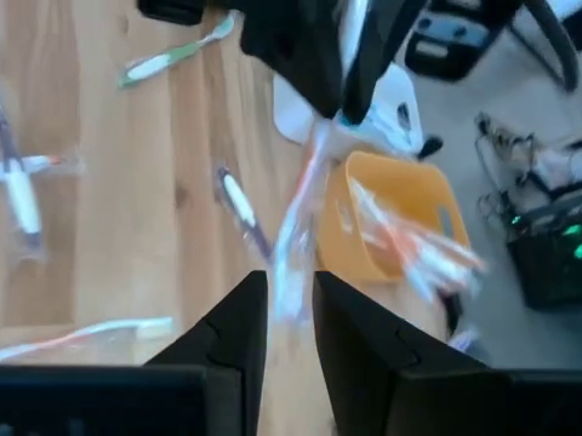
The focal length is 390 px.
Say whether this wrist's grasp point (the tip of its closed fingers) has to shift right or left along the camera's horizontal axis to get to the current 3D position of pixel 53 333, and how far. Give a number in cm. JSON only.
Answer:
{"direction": "left", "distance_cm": 17.2}

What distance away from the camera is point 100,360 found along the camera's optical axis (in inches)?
11.13

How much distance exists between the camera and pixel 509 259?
270.8cm

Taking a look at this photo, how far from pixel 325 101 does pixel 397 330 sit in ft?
0.317

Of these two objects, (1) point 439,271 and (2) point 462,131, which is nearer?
(1) point 439,271

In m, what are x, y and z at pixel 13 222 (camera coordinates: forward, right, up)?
(0.275, -0.207, -0.003)

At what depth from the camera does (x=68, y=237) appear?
0.974ft

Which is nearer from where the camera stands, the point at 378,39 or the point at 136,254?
the point at 378,39

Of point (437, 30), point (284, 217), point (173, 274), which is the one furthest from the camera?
point (284, 217)

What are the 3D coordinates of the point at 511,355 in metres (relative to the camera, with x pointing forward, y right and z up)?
(2.319, 1.227, -0.773)

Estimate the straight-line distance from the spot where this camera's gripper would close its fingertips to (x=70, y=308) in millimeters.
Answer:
244

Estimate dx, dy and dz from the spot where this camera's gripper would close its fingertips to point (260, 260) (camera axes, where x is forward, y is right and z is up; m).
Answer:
(0.298, -0.033, -0.026)

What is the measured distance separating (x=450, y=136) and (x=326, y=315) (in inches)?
117.97

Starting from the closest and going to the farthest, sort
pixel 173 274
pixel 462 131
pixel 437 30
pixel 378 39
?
pixel 378 39, pixel 437 30, pixel 173 274, pixel 462 131

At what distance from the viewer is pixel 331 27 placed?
156 millimetres

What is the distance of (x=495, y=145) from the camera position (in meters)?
3.234

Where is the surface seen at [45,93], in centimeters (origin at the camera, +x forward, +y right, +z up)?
(32.3, -21.4, 10.8)

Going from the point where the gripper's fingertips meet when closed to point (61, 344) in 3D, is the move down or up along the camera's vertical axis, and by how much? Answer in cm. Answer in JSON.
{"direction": "down", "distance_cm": 7.3}

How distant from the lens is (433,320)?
559 millimetres

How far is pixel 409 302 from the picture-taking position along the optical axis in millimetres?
539

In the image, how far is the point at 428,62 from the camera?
22.8 centimetres

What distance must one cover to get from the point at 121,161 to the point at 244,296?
12.05 inches

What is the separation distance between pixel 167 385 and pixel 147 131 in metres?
0.378

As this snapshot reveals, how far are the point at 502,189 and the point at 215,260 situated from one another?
3117mm

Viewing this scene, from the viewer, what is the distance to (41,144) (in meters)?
0.307
